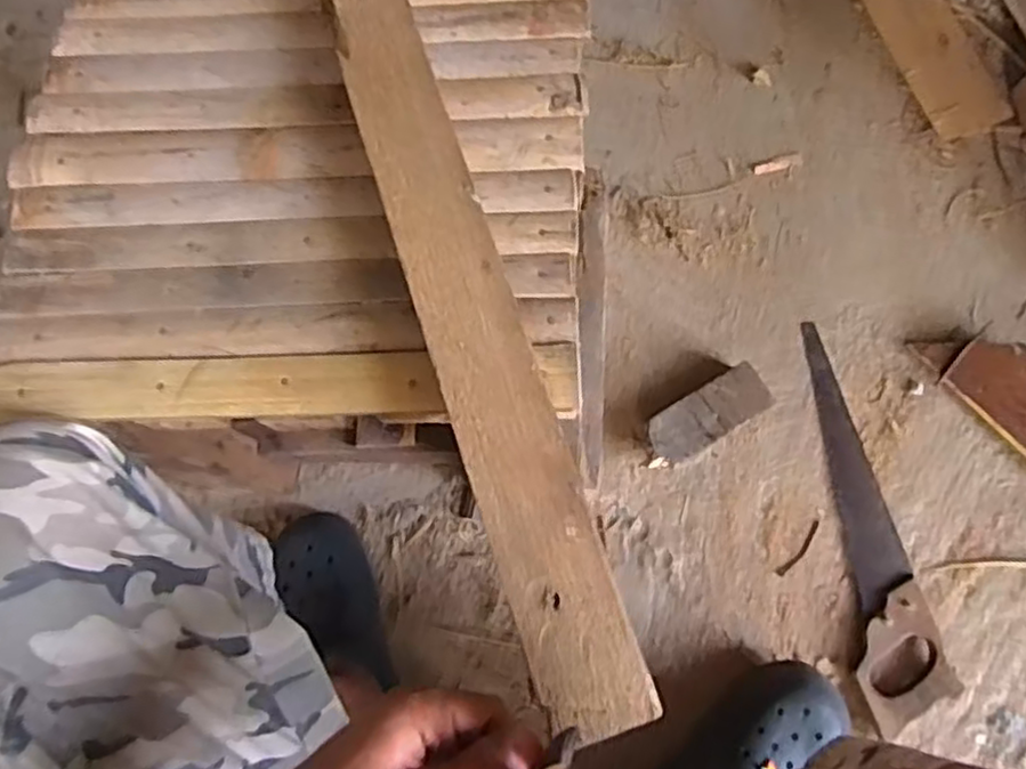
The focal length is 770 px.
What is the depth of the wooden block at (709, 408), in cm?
83.3
